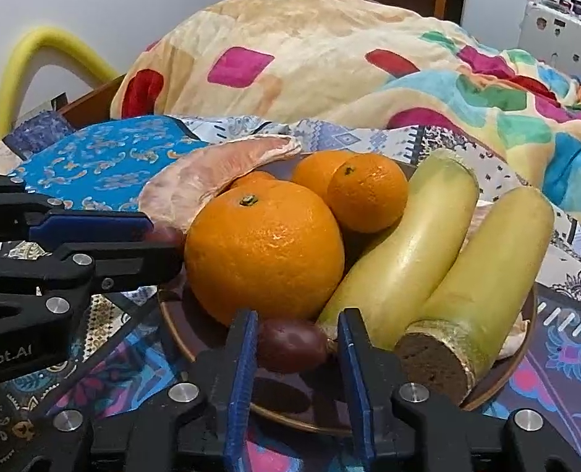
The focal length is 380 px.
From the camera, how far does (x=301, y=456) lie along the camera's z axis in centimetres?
13.0

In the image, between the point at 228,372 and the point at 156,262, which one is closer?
the point at 228,372

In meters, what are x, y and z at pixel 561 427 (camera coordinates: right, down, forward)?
(0.125, 0.089, 0.128)

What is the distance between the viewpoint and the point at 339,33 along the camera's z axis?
0.64 metres

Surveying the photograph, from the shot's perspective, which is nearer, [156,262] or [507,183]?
[156,262]

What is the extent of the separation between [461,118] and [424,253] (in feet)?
1.09

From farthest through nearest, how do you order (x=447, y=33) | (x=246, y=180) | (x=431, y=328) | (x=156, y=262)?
(x=447, y=33)
(x=246, y=180)
(x=156, y=262)
(x=431, y=328)

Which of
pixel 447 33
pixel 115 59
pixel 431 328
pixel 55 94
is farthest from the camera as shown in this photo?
pixel 115 59

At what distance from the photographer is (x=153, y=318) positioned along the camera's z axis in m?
0.18

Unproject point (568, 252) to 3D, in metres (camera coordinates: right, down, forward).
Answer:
(0.179, 0.012, 0.200)

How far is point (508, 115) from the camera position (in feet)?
1.47

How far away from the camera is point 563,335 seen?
16.5cm

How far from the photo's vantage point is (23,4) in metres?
0.81

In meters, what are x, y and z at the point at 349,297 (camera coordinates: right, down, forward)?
(0.022, 0.023, 0.140)

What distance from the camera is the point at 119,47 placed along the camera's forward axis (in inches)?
49.12

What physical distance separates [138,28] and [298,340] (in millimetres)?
1584

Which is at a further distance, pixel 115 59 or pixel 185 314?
pixel 115 59

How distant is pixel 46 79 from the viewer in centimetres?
102.9

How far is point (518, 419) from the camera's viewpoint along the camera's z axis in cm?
6.2

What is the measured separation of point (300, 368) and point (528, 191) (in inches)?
5.29

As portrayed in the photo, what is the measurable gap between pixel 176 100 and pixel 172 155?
36.1cm

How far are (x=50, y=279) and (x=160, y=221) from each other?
0.286 feet

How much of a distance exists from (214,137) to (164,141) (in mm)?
124
